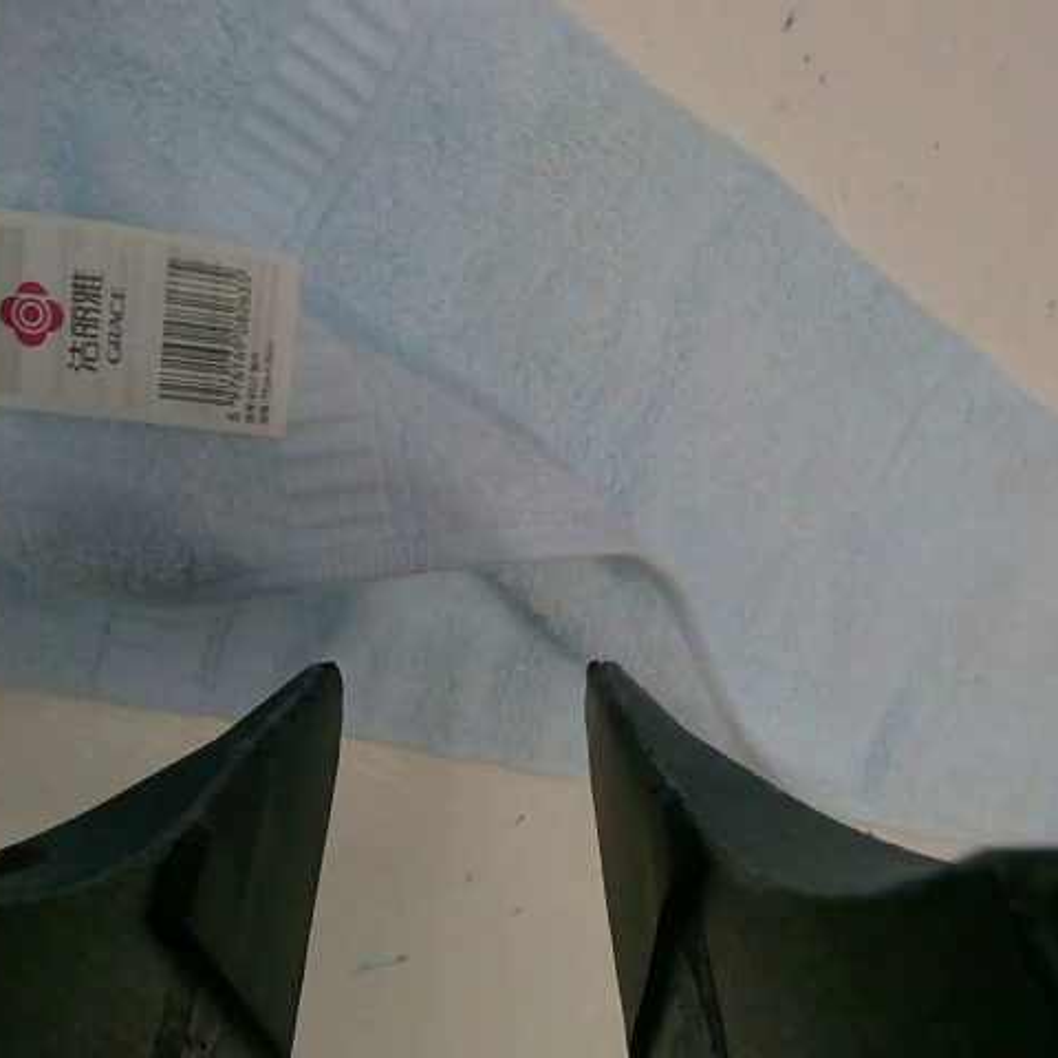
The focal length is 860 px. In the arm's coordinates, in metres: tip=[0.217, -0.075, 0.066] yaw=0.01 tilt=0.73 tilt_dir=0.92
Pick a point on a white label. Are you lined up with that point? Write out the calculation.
White label: at (109, 320)
Spot straight below the gripper: (356, 583)
Gap right in the image ≈ -0.045 m
Gap up in the image ≈ 0.059 m
Image right, in the arm's axes = (cos(yaw), sin(yaw)) = (cos(0.01), sin(0.01)) = (1.000, 0.010)
Image up, in the arm's axes = (-sin(yaw), cos(yaw)) = (-0.010, 1.000)
Move = gap right × image right + gap up × image up = -0.045 × (1.000, 0.010) + 0.059 × (-0.010, 1.000) = (-0.046, 0.059) m
New position = tip + move = (0.217, -0.075) + (-0.046, 0.059) = (0.171, -0.016) m
Distance to move = √((-0.046)² + 0.059²) = 0.075 m
Lined up (within 0.02 m)? 0.075 ≥ 0.02, so no
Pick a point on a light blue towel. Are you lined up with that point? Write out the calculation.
Light blue towel: at (613, 397)
Spot straight below the gripper: (356, 583)
Gap right in the image ≈ 0.069 m
Gap up in the image ≈ 0.038 m
Image right, in the arm's axes = (cos(yaw), sin(yaw)) = (cos(0.01), sin(0.01)) = (1.000, 0.010)
Image up, in the arm's axes = (-sin(yaw), cos(yaw)) = (-0.010, 1.000)
Move = gap right × image right + gap up × image up = 0.069 × (1.000, 0.010) + 0.038 × (-0.010, 1.000) = (0.069, 0.039) m
New position = tip + move = (0.217, -0.075) + (0.069, 0.039) = (0.286, -0.036) m
Distance to move = √(0.069² + 0.039²) = 0.079 m
Lined up (within 0.02 m)? 0.079 ≥ 0.02, so no
